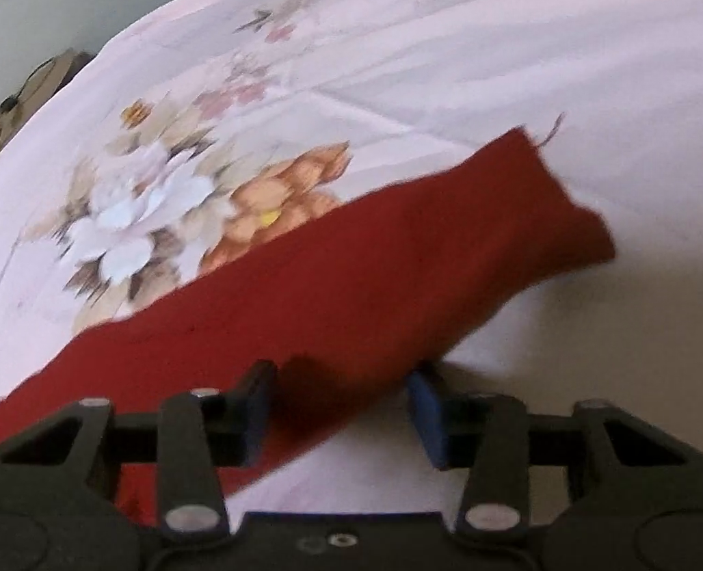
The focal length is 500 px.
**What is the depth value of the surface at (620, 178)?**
6.8 inches

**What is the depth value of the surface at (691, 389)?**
4.9 inches

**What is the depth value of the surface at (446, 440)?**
3.7 inches

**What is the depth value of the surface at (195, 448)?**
2.9 inches

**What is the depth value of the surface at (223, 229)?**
9.6 inches

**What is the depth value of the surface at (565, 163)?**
7.4 inches

